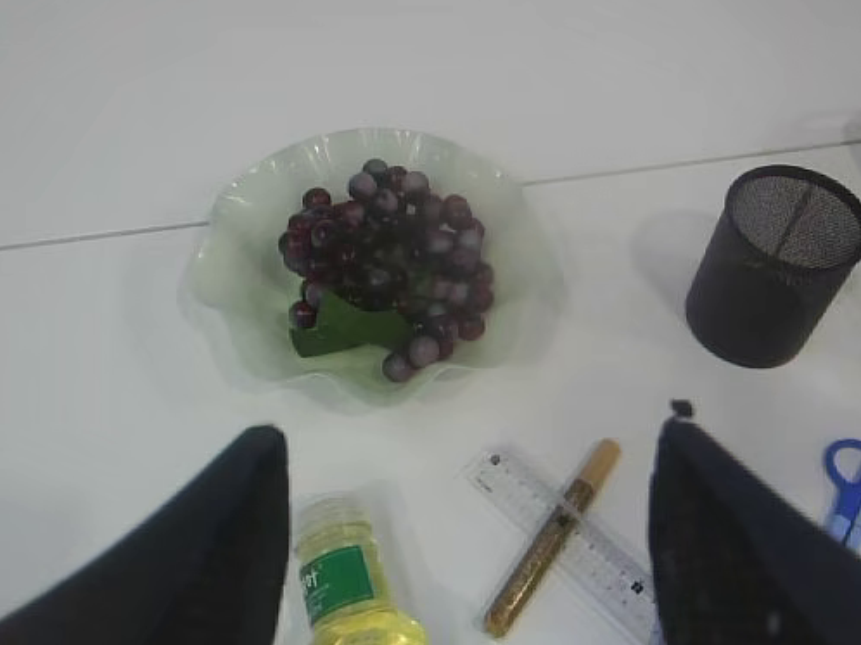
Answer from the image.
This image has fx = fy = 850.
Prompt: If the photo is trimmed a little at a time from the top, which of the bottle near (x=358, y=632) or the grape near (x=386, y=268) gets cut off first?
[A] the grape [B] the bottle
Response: [A] the grape

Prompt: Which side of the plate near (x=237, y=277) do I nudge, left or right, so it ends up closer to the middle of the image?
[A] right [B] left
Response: [B] left

